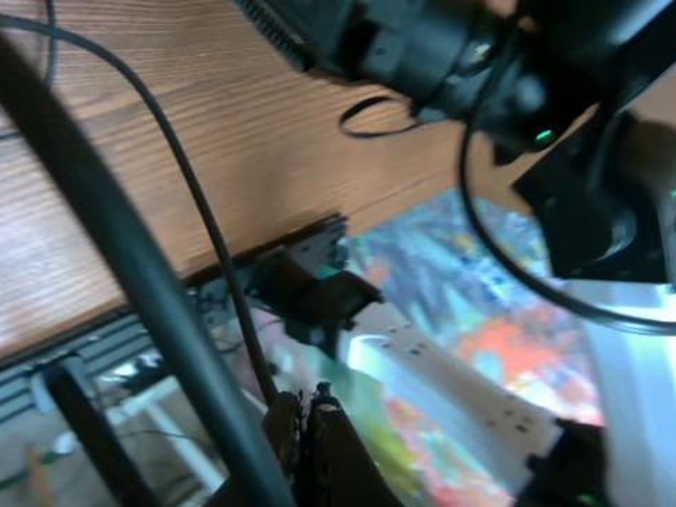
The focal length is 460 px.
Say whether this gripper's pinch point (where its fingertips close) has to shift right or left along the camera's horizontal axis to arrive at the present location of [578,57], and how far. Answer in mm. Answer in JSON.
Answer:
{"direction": "right", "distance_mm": 113}

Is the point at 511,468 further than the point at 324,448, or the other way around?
the point at 511,468

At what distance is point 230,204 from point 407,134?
33.3 centimetres

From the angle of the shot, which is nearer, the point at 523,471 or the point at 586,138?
the point at 586,138

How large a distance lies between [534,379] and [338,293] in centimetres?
78.4

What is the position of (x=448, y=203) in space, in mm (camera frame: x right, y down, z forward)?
(247, -112, 1042)

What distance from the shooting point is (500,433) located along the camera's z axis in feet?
1.220

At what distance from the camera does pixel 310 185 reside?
1.906ft

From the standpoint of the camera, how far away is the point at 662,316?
0.240m

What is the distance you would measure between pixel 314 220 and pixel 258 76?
22.7cm

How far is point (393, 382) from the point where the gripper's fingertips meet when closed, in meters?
0.339

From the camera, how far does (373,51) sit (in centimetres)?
20.0

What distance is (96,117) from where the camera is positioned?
0.344 metres

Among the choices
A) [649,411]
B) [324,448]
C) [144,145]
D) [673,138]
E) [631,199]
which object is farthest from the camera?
[144,145]

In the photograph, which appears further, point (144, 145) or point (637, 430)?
point (144, 145)

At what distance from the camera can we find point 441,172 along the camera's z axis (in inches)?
33.45

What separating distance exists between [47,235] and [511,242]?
2.884 feet

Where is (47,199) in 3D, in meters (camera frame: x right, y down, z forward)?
(-0.227, -0.042, 0.344)

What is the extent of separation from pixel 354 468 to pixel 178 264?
445mm

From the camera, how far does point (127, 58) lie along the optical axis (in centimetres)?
34.2

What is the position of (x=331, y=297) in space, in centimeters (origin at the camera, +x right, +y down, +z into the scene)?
(-0.7, 4.5, 46.3)

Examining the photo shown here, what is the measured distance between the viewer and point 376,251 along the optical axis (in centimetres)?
123.3

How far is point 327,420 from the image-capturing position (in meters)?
0.079

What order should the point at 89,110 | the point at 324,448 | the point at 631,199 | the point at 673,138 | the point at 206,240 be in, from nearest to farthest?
the point at 324,448 < the point at 631,199 < the point at 673,138 < the point at 89,110 < the point at 206,240

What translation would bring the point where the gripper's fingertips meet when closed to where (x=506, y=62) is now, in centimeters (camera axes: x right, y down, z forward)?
(8.6, -12.5, 12.6)

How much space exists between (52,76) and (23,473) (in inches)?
64.81

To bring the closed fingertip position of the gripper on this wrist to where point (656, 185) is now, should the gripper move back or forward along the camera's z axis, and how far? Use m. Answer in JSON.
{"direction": "forward", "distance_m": 0.116}
